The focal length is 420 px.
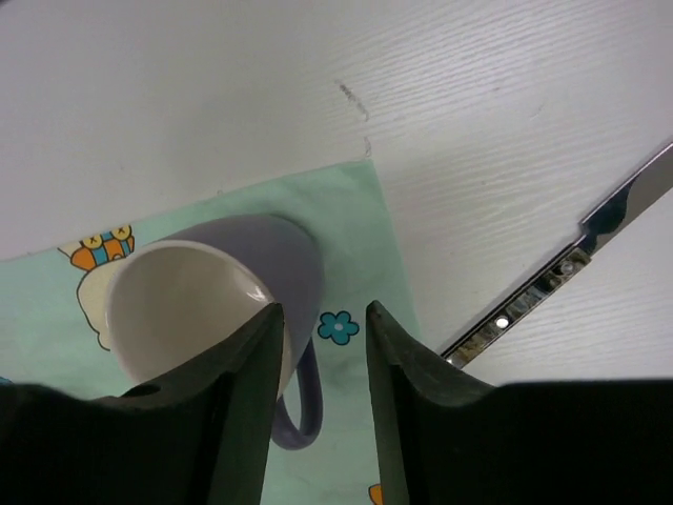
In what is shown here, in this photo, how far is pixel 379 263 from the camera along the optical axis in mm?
250

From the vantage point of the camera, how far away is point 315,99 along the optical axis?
232 mm

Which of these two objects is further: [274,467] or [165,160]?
[274,467]

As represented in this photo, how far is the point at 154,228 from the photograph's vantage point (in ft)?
0.88

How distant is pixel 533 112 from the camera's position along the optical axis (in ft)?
0.71

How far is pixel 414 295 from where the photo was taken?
0.827 ft

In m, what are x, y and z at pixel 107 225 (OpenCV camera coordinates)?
(-0.153, -0.020, 0.274)

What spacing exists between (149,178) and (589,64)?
25.5cm

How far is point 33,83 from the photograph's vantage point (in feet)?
0.84

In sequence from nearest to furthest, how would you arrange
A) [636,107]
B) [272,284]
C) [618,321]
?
1. [272,284]
2. [636,107]
3. [618,321]

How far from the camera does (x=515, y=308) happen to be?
242 mm

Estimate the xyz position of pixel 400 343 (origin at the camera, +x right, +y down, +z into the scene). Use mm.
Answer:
(15, 21, 102)

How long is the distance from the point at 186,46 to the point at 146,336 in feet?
0.54

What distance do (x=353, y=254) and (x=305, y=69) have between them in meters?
0.11

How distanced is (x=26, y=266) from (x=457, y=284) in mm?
297

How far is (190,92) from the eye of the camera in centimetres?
24.2

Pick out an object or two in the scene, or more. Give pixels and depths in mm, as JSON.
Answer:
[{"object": "knife", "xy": [568, 268], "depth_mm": 231}]

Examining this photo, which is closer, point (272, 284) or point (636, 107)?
point (272, 284)
